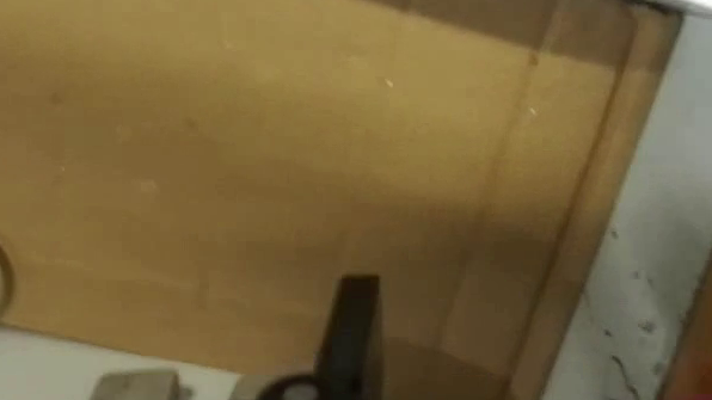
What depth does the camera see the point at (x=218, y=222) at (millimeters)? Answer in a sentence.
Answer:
From where the picture was taken, the point at (x=218, y=222) is about 272mm away.
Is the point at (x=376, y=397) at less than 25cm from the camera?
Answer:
Yes
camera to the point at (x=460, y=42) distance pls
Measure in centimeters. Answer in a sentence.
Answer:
In this image, the depth of the point at (x=460, y=42) is roughly 24.7cm.
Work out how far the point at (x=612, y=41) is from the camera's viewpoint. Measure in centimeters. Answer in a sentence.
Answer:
The point at (x=612, y=41) is at a depth of 24.3cm.
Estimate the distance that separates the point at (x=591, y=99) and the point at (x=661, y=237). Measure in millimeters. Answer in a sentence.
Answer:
The segment joining the point at (x=591, y=99) and the point at (x=661, y=237) has a length of 54mm.
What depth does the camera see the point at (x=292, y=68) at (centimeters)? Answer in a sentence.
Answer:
In this image, the depth of the point at (x=292, y=68) is roughly 25.4cm.
